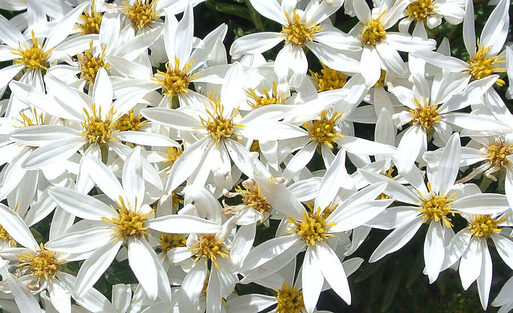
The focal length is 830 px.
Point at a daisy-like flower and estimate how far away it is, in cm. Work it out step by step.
Pixel: (120, 228)
Edge pixels: (52, 187), (170, 291)
Apparent size = √((170 - 52)² + (291 - 187)²) = 157 px
Actual size ≈ 2.6 cm
Distance from the camera = focal length × actual size / apparent size = 830 × 2.6 / 157 = 13.7 cm
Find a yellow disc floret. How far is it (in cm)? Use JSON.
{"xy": [128, 221], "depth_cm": 13.7}
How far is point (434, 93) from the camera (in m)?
0.146
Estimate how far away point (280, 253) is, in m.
0.138
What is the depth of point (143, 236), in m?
0.137
